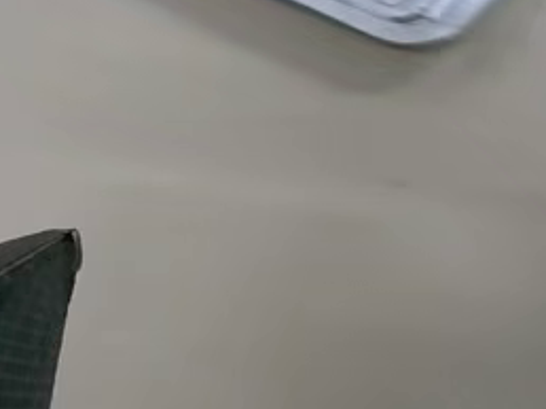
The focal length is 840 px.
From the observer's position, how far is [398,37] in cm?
21.6

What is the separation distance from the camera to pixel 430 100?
201mm

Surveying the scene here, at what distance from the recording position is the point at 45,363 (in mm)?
91

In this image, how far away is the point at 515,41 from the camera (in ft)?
0.71

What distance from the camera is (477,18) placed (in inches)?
8.78

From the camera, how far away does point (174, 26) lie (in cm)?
22.3
